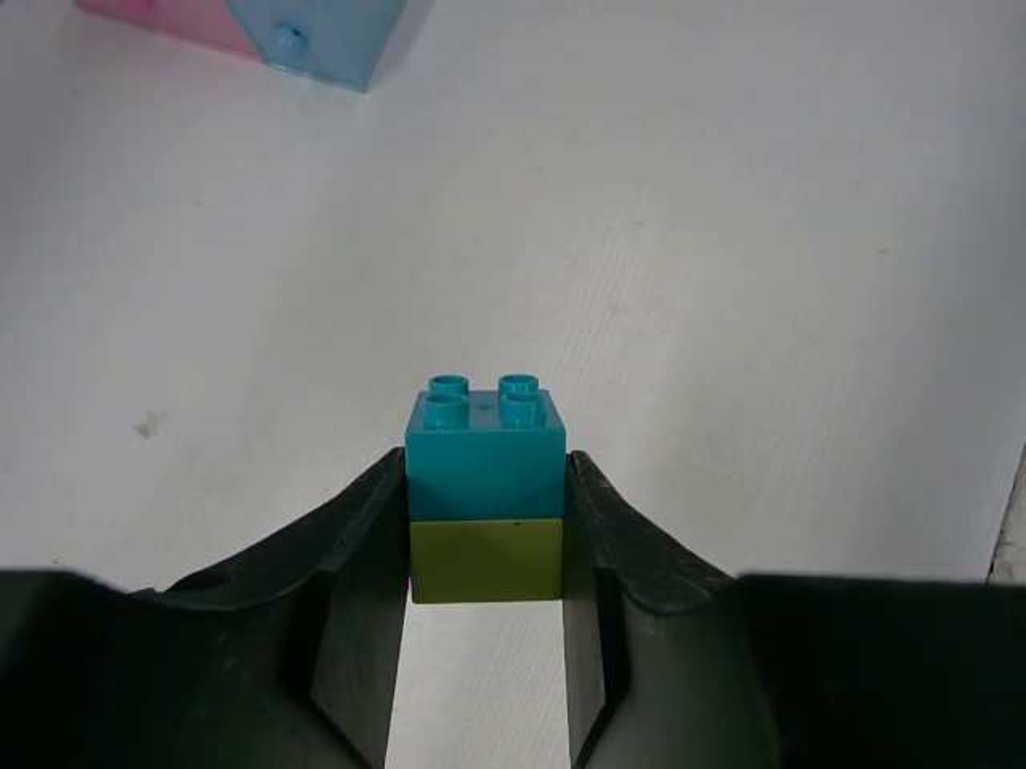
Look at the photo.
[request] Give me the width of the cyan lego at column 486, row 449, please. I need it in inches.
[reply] 1.2 inches
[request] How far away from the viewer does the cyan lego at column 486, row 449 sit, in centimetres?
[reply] 12.3 centimetres
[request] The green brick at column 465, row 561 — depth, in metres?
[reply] 0.129 metres
